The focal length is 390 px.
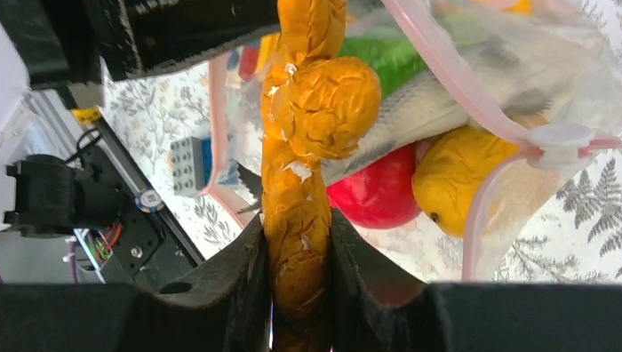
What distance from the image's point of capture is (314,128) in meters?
0.101

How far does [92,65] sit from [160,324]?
9.3 cm

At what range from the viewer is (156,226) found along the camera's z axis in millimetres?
486

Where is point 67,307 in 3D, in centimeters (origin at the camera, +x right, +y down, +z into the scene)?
(-2.1, 1.1, 3.2)

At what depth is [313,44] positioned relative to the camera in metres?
0.099

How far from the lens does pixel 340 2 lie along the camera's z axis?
0.317 ft

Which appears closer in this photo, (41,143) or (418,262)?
(418,262)

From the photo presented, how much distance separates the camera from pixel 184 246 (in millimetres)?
473

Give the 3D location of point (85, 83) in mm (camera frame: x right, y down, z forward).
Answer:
(-62, -25, 103)

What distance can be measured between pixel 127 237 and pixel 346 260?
48.1cm

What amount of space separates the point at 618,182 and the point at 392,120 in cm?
23.9

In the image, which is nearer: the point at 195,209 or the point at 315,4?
the point at 315,4

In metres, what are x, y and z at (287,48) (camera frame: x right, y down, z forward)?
(-0.006, -0.034, 0.103)

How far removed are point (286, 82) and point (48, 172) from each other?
409 mm

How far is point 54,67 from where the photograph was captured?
3.79 inches

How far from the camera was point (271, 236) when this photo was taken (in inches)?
4.36

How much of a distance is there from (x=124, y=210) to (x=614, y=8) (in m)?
0.567

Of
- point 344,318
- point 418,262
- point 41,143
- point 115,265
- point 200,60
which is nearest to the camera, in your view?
point 344,318

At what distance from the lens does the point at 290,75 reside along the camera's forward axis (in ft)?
0.339

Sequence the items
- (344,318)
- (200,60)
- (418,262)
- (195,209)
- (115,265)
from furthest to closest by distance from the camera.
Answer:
(115,265), (195,209), (418,262), (200,60), (344,318)

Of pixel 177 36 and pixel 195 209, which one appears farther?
pixel 195 209

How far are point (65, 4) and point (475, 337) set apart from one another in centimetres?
11.6

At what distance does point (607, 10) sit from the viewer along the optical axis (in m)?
0.322
